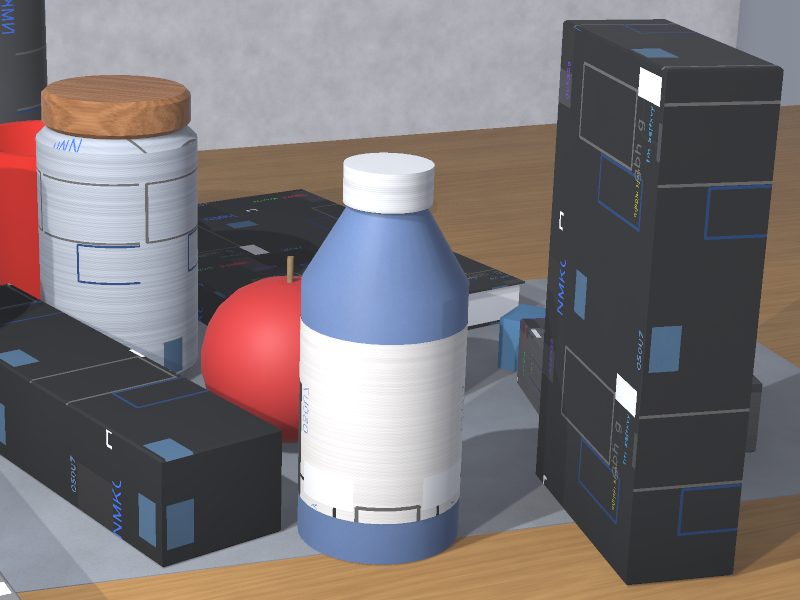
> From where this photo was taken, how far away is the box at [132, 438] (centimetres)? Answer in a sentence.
The range from the camera to the box at [132, 438] is 59 cm.
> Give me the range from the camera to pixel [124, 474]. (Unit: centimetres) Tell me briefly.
The camera's distance to pixel [124, 474] comes out to 60 cm.
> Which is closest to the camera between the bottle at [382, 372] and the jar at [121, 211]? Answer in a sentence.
The nearer to the camera, of the bottle at [382, 372] and the jar at [121, 211], is the bottle.
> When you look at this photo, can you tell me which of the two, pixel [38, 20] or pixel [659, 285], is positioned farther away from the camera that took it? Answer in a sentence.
Out of pixel [38, 20] and pixel [659, 285], the one further from the camera is pixel [38, 20].
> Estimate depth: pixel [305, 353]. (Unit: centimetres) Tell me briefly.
Pixel [305, 353] appears at a camera distance of 59 cm.
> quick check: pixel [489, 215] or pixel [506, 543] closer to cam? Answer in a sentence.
For pixel [489, 215] versus pixel [506, 543], closer to the camera is pixel [506, 543].
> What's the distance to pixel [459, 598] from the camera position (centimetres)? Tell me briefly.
In camera coordinates, pixel [459, 598] has a depth of 58 cm.
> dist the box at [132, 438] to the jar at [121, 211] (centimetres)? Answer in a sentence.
A straight line from the box at [132, 438] to the jar at [121, 211] would be 14 cm long.
